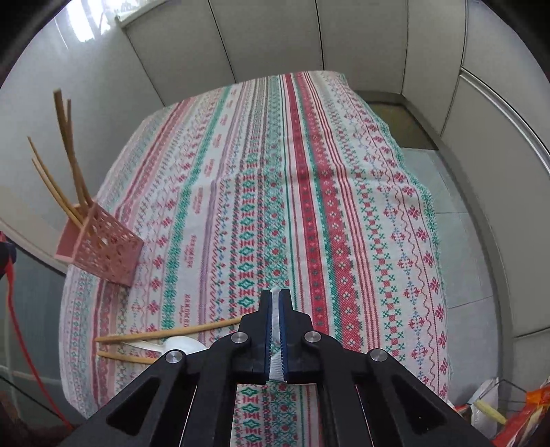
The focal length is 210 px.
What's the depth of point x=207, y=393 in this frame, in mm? 49 millimetres
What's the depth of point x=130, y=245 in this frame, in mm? 231 millimetres
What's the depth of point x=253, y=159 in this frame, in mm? 284 millimetres
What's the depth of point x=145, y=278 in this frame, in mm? 230 millimetres
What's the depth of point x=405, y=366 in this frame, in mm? 144 millimetres
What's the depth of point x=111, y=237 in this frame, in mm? 196 millimetres
